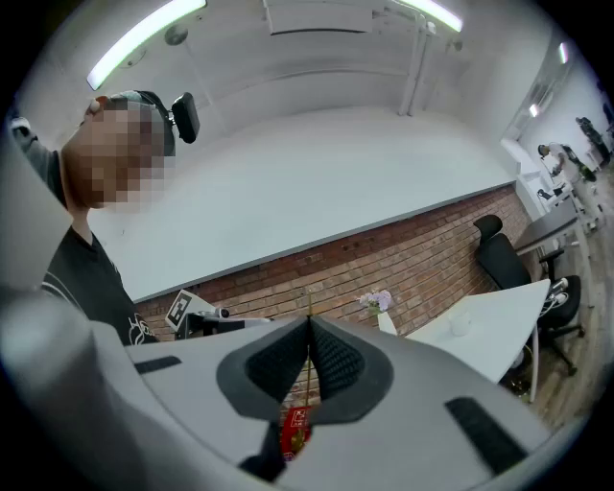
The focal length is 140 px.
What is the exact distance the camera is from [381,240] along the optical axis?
0.904 meters

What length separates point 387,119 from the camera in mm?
1241

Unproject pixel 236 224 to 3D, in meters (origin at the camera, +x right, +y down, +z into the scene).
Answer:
(-0.474, -0.137, 0.885)

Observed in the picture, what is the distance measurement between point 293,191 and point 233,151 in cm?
91.6

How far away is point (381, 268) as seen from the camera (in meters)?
0.841

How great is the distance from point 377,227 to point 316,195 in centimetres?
47.3

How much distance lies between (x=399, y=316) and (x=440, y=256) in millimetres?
533

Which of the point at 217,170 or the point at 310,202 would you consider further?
the point at 217,170

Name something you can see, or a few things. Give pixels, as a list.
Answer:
- cup (462, 324)

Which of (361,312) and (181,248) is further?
(181,248)

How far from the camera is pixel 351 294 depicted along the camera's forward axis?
80.4 centimetres

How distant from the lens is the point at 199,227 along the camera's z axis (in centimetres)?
91.6

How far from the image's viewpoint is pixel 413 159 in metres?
0.966

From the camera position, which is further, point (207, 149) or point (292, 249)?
point (207, 149)

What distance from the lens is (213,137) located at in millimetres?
1339

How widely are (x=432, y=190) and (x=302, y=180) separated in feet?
3.169

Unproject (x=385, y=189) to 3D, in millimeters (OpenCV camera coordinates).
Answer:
(514, -380, 874)

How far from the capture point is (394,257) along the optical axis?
2.804ft
